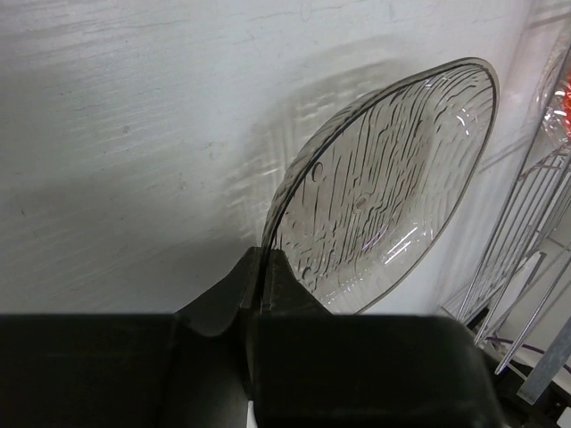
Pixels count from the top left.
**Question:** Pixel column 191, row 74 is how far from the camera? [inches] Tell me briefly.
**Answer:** Depth: 4.1 in.

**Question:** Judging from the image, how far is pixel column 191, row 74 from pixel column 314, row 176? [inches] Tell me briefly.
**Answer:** It comes to 2.5 in.

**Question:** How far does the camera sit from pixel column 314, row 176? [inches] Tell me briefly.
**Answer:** 5.7 in from the camera.

